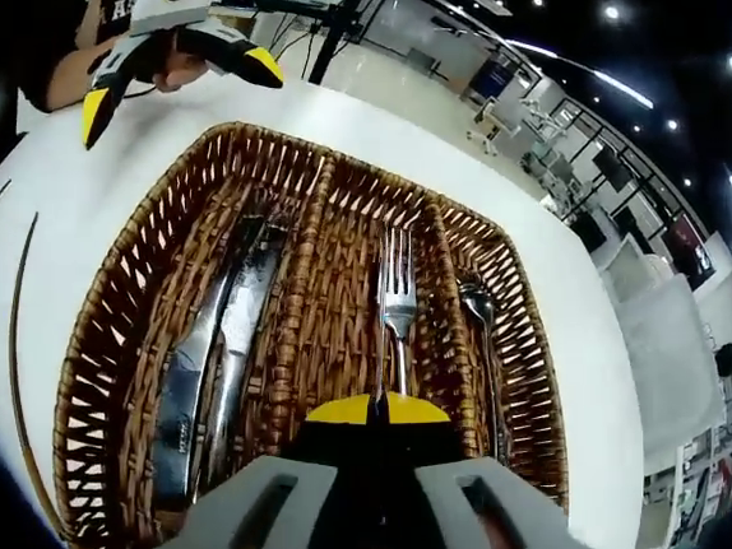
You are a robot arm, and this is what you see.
Query: How far is the silver spoon at [478, 312] away from the silver metal fork at [398, 312] (cm)? Tell me briefly.
Result: 7.1 cm
Query: Need the camera-distance difference: the silver metal fork at [398, 312] minus point [211, 386]. Give it in cm. Tell me briefly.
Result: 6.1 cm farther.
Query: What's the camera depth reading for point [538, 176] (cm)? Tell me briefly.
Result: Estimated at 397.6 cm.
Query: Point [245, 235] is how far from point [274, 214] (cm)? Tell me briefly.
Result: approx 2.8 cm
